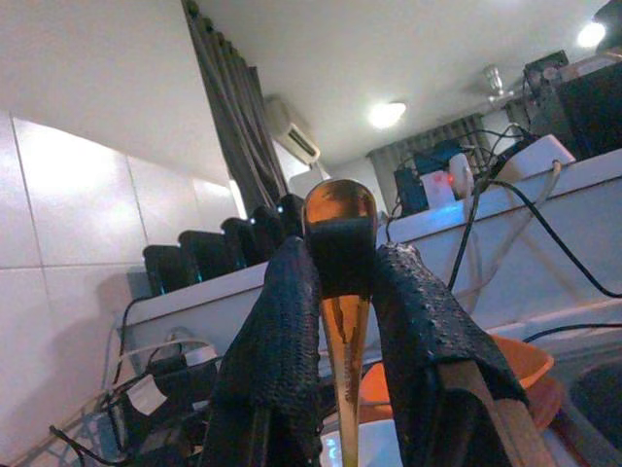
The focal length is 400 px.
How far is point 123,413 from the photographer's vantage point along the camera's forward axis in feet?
1.950

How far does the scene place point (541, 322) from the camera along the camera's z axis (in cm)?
54.9

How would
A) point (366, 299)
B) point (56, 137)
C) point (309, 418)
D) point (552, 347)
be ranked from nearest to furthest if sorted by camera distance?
point (309, 418) < point (366, 299) < point (552, 347) < point (56, 137)

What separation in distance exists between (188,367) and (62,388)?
0.193 m

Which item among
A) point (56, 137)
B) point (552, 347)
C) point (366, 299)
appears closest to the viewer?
point (366, 299)

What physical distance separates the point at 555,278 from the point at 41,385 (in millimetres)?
758

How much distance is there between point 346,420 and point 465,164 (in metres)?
0.533

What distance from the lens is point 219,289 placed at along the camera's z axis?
684mm

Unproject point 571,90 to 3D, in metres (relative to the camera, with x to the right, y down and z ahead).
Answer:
(0.424, -0.239, 0.635)

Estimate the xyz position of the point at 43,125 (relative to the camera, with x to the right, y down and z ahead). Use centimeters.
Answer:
(-51.0, -21.0, 73.5)

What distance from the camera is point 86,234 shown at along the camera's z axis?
740mm

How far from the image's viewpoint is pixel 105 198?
0.819m

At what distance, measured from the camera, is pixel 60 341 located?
0.623 m

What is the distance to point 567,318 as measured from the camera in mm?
540

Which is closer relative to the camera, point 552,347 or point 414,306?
point 414,306

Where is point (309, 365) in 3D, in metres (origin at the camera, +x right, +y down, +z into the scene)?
(-0.001, 0.021, 0.063)

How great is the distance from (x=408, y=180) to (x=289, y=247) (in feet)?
1.955

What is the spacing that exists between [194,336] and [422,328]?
0.712 metres

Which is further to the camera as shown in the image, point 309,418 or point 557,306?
point 557,306

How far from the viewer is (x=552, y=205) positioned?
54.9 centimetres

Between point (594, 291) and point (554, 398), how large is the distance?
0.852 ft

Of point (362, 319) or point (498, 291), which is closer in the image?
point (362, 319)

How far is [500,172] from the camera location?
57.3 cm
